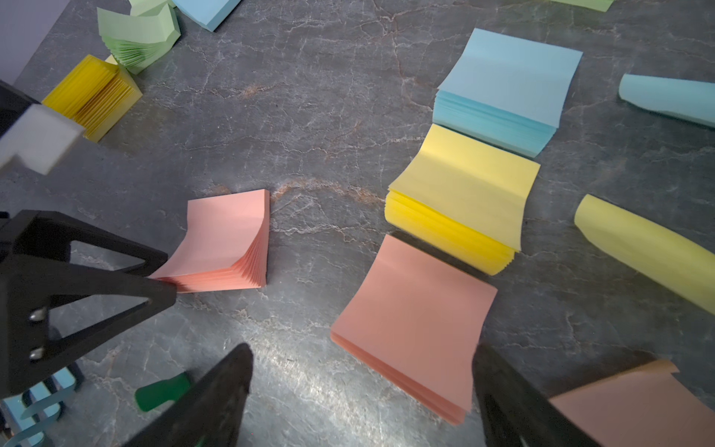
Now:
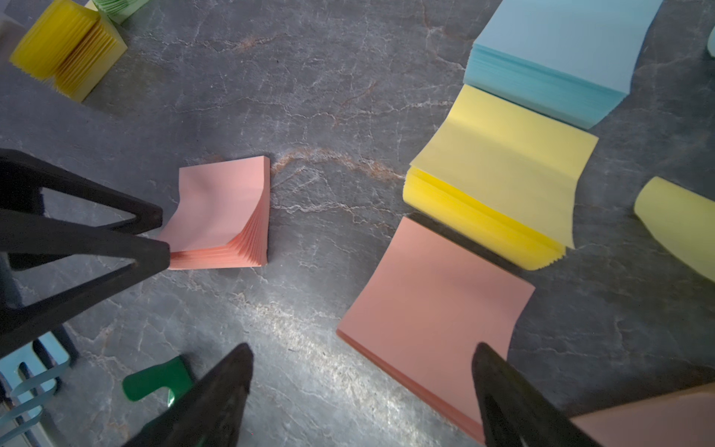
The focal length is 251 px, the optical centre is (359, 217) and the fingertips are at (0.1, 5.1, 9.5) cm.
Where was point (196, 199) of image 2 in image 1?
[203, 228]
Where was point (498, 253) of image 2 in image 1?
[467, 262]
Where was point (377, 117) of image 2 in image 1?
[362, 150]
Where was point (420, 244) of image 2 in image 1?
[401, 258]
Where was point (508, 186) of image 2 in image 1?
[470, 205]
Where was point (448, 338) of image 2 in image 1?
[427, 337]
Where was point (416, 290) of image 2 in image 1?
[399, 297]
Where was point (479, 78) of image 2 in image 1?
[445, 118]
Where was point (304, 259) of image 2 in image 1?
[301, 275]
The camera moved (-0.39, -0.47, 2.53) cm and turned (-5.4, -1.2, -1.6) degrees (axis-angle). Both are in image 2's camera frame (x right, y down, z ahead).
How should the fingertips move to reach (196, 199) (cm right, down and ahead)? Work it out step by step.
Match in image 1: (203, 228)
Lens distortion: small
Without the rotation = (203, 228) rotated by (5.4, 1.2, 1.6) degrees = (210, 200)
Disparity in x = 210 - 196 = 14 px
Pixels from centre = 210 - 359 = -149 px
Depth = (focal length × move right - pixels from centre × move ahead) / disparity = (251 × (-0.39) - (-149) × 2.53) / 14 = (-97.89 - (-376.97)) / 14 = 279.08 / 14 = 19.9 cm
Right of the camera = (x - centre x) × depth / focal length = (196 - 359) × 19.9 / 251 = -12.9 cm
Down from the camera = (y - centre y) × depth / focal length = (199 - 217) × 19.9 / 251 = -1.4 cm
From the fingertips = (right, down, depth) - fingertips = (-12.9, -1.4, 19.9) - (0.1, 5.1, 9.5) = (-13.0, -6.5, 10.4) cm
Between the fingers? no
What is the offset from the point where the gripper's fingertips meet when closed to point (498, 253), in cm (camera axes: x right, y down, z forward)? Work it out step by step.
Match in image 1: (467, 262)
Lens distortion: small
Without the rotation = (467, 262) rotated by (5.4, 1.2, 1.6) degrees = (471, 241)
Disparity in x = 471 - 498 = -27 px
Pixels from centre = 471 - 359 = 112 px
Depth = (focal length × move right - pixels from centre × move ahead) / disparity = (251 × (-0.39) - 112 × 2.53) / (-27) = (-97.89 - 283.36) / (-27) = -381.25 / (-27) = 14.1 cm
Right of the camera = (x - centre x) × depth / focal length = (498 - 359) × 14.1 / 251 = 7.8 cm
Down from the camera = (y - centre y) × depth / focal length = (253 - 217) × 14.1 / 251 = 2.0 cm
From the fingertips = (right, down, depth) - fingertips = (7.8, 2.0, 14.1) - (0.1, 5.1, 9.5) = (7.7, -3.1, 4.6) cm
Between the fingers? no
